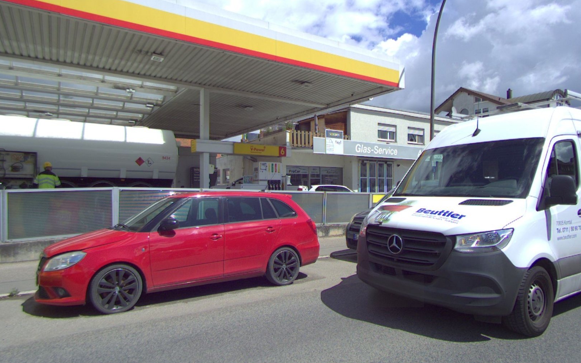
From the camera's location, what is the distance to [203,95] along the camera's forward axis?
524 inches

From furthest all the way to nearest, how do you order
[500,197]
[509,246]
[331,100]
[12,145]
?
[331,100]
[12,145]
[500,197]
[509,246]

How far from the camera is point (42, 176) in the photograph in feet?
33.6

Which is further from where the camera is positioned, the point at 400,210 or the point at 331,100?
the point at 331,100

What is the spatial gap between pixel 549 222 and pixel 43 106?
21457 millimetres

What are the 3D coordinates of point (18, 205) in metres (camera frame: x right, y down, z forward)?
(-5.42, 0.45, 6.78)

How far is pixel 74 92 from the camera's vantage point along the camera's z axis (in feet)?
48.9

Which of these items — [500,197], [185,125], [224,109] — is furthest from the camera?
[185,125]

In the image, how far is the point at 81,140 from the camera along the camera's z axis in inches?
483

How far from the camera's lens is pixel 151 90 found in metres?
14.5

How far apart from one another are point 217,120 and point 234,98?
5968 mm

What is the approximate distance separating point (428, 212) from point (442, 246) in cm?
40

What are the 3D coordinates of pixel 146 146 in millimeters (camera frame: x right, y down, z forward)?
(-5611, -1325, 13491)

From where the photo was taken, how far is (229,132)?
83.7ft

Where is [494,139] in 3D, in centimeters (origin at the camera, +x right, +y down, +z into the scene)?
(280, -56, 502)

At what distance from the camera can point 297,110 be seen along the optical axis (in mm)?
18520

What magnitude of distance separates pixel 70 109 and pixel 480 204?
67.8ft

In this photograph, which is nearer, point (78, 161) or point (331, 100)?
point (78, 161)

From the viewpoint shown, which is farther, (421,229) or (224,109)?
(224,109)

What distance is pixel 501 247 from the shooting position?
3750mm

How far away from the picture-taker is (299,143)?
22.8 meters

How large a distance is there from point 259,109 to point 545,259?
15.7 m

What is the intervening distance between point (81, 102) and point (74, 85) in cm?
235
